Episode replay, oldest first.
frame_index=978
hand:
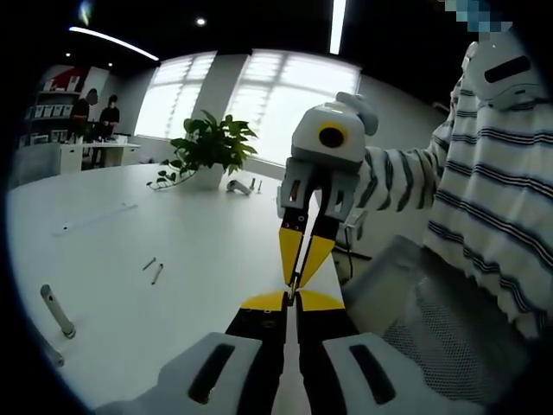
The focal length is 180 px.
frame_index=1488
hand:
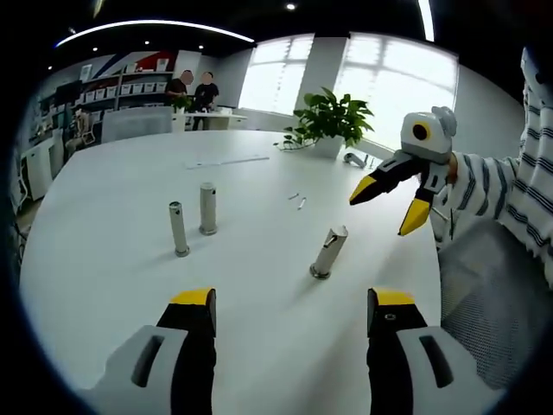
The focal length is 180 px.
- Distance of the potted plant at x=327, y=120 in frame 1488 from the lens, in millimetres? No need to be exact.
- 782 mm
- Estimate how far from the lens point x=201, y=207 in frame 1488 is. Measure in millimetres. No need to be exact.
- 204 mm
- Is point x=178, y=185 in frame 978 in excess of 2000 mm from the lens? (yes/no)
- no
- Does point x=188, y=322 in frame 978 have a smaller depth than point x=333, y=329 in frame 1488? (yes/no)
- no
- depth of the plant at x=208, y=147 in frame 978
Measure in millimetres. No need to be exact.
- 691 mm
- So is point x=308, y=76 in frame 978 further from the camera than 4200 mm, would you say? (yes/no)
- no
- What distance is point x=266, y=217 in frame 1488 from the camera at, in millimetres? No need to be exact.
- 287 mm
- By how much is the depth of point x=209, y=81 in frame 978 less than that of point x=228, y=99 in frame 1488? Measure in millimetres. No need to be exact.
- 1597 mm
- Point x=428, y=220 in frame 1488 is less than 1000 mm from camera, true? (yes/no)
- yes
